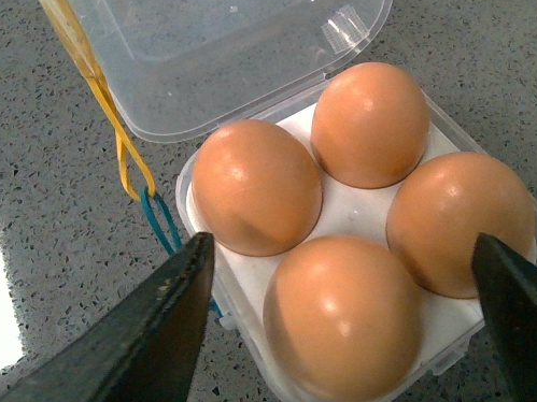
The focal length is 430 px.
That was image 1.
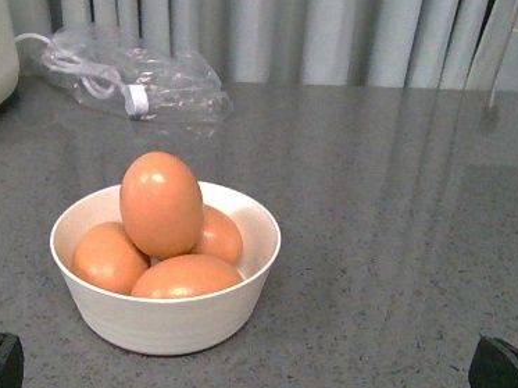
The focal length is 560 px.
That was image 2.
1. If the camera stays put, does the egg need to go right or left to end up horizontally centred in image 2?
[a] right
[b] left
a
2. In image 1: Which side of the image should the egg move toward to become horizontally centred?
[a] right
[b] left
b
